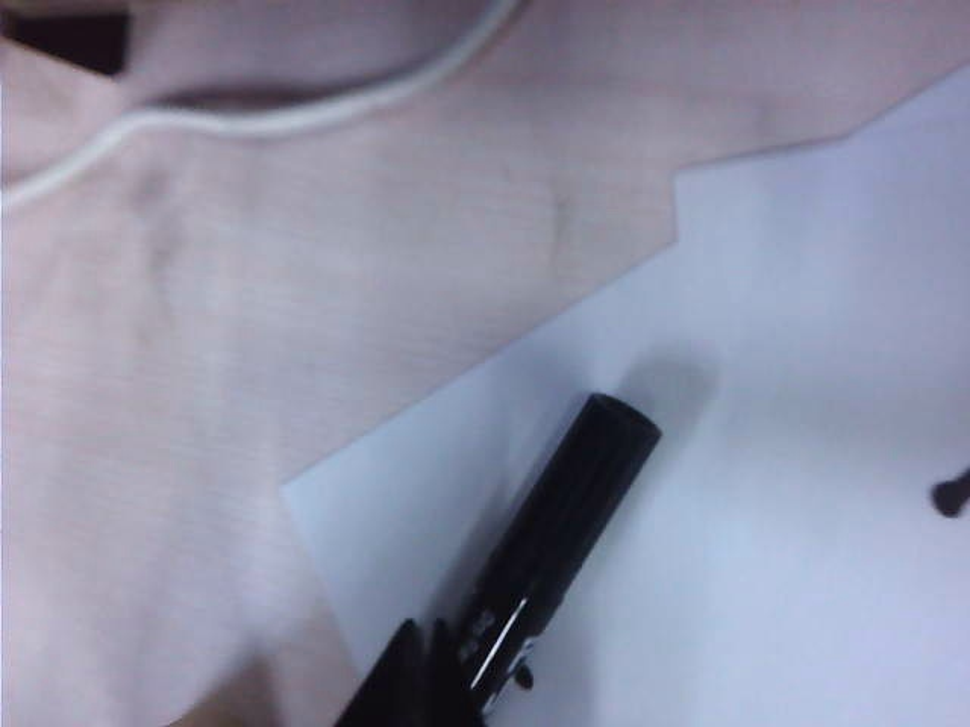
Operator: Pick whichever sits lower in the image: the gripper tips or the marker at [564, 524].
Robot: In the image, the gripper tips appear lower than the marker at [564, 524].
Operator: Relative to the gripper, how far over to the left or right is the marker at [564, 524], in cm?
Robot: From here, 2.1 cm to the right.
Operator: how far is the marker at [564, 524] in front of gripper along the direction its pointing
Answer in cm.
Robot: 3.0 cm ahead.
